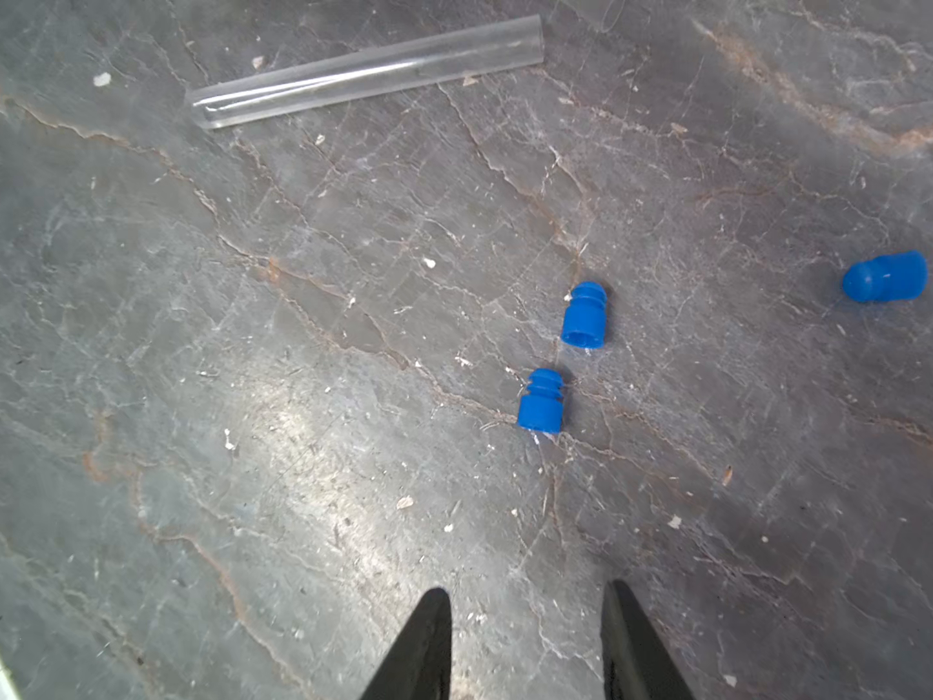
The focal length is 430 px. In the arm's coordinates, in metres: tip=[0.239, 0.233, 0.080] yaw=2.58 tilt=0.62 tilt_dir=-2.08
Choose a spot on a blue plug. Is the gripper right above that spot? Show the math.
Blue plug: pixel (540, 415)
Spot straight below the gripper: (529, 552)
Gap right in the image ≈ 0.004 m
Gap up in the image ≈ 0.046 m
Image right, in the arm's axes = (cos(yaw), sin(yaw)) = (cos(2.58), sin(2.58)) = (-0.846, 0.533)
Image up, in the arm's axes = (-sin(yaw), cos(yaw)) = (-0.533, -0.846)
Move = gap right * image right + gap up * image up = 0.004 * (-0.846, 0.533) + 0.046 * (-0.533, -0.846) = (-0.028, -0.037) m
Goal = tip + move = (0.239, 0.233) + (-0.028, -0.037) = (0.211, 0.196) m
Length of the move = sqrt((-0.028)^2 + (-0.037)^2) = 0.046 m
Lined up (within 0.02 m)? 0.046 >= 0.02, so no
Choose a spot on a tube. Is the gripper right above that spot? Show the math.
Tube: pixel (497, 46)
Spot straight below the gripper: (529, 552)
Gap right in the image ≈ -0.014 m
Gap up in the image ≈ 0.190 m
Image right, in the arm's axes = (cos(yaw), sin(yaw)) = (cos(2.58), sin(2.58)) = (-0.846, 0.533)
Image up, in the arm's axes = (-sin(yaw), cos(yaw)) = (-0.533, -0.846)
Move = gap right * image right + gap up * image up = -0.014 * (-0.846, 0.533) + 0.190 * (-0.533, -0.846) = (-0.089, -0.168) m
Goal = tip + move = (0.239, 0.233) + (-0.089, -0.168) = (0.150, 0.065) m
Length of the move = sqrt((-0.089)^2 + (-0.168)^2) = 0.190 m
Lined up (within 0.02 m)? 0.190 >= 0.02, so no
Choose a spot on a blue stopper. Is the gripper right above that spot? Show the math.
Blue stopper: pixel (888, 278)
Spot straight below the gripper: (529, 552)
Gap right in the image ≈ 0.128 m
Gap up in the image ≈ 0.091 m
Image right, in the arm's axes = (cos(yaw), sin(yaw)) = (cos(2.58), sin(2.58)) = (-0.846, 0.533)
Image up, in the arm's axes = (-sin(yaw), cos(yaw)) = (-0.533, -0.846)
Move = gap right * image right + gap up * image up = 0.128 * (-0.846, 0.533) + 0.091 * (-0.533, -0.846) = (-0.157, -0.009) m
Goal = tip + move = (0.239, 0.233) + (-0.157, -0.009) = (0.082, 0.224) m
Length of the move = sqrt((-0.157)^2 + (-0.009)^2) = 0.157 m
Lined up (within 0.02 m)? 0.157 >= 0.02, so no
